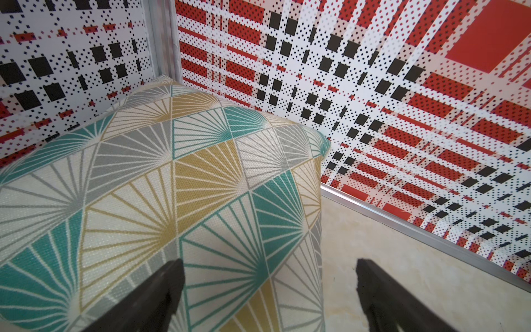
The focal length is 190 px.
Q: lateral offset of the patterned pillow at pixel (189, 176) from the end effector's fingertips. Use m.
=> left by 0.077 meters
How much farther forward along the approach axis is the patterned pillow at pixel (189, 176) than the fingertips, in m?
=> approximately 0.095 meters
